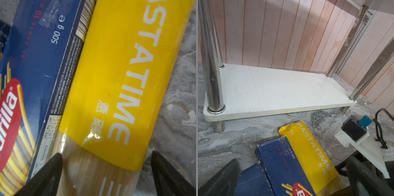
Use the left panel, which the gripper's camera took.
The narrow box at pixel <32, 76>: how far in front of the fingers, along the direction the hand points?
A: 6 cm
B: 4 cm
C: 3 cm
C

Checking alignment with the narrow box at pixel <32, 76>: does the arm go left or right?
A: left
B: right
A

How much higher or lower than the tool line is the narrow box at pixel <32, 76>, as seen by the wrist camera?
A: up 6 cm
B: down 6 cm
A

